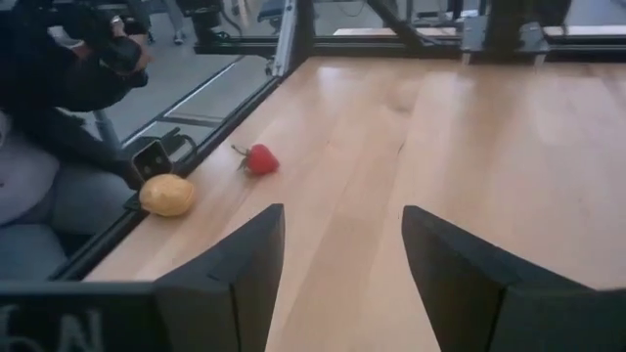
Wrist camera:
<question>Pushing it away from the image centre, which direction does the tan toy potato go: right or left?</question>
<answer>Left.</answer>
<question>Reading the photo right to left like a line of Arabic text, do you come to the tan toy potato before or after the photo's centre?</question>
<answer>After.</answer>
